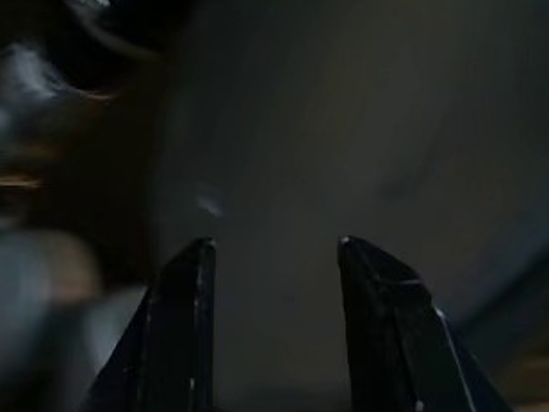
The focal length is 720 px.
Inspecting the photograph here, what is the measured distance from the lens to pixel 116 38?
408mm

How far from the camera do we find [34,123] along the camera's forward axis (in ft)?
1.581

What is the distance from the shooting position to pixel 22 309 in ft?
1.342

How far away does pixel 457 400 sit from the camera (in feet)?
0.247

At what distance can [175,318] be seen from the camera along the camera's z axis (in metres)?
0.085
